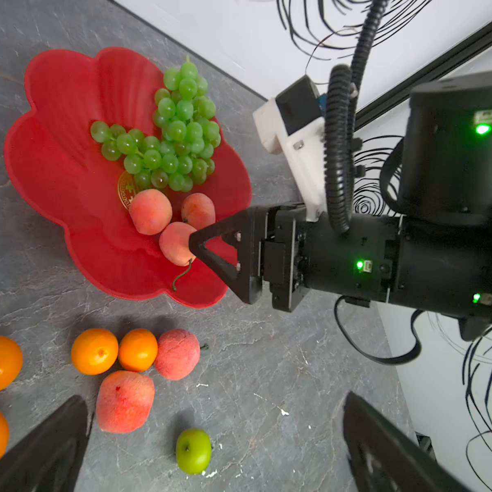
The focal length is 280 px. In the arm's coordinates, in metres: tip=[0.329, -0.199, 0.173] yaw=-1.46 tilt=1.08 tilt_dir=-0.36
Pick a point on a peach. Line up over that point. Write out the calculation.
Peach: at (125, 400)
Where the gripper would land: (75, 394)
Offset right in the picture ≈ 0.025 m
Offset up in the picture ≈ -0.004 m
Picture right, in the arm's axes = (cos(yaw), sin(yaw)) = (cos(-1.46), sin(-1.46)) = (0.111, -0.994)
Picture up, in the arm's axes = (-sin(yaw), cos(yaw)) = (0.994, 0.111)
Move = offset right · picture right + offset up · picture up = 0.025 · (0.111, -0.994) + (-0.004) · (0.994, 0.111) = (-0.001, -0.025) m
Goal = tip + move = (0.329, -0.199) + (-0.001, -0.025) = (0.328, -0.224) m
Distance to move = √((-0.001)² + (-0.025)²) = 0.025 m
Lined up already (within 0.02 m)? 0.025 ≥ 0.02, so no
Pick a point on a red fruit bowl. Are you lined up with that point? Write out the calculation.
Red fruit bowl: at (81, 89)
Where the gripper would land: (75, 394)
Offset right in the picture ≈ -0.052 m (measured parallel to the ground, though from here the point appears right of the landing spot)
Offset up in the picture ≈ 0.237 m
Picture right, in the arm's axes = (cos(yaw), sin(yaw)) = (cos(-1.46), sin(-1.46)) = (0.111, -0.994)
Picture up, in the arm's axes = (-sin(yaw), cos(yaw)) = (0.994, 0.111)
Move = offset right · picture right + offset up · picture up = -0.052 · (0.111, -0.994) + 0.237 · (0.994, 0.111) = (0.230, 0.078) m
Goal = tip + move = (0.329, -0.199) + (0.230, 0.078) = (0.559, -0.121) m
Distance to move = √(0.230² + 0.078²) = 0.243 m
Lined up (within 0.02 m)? 0.243 ≥ 0.02, so no
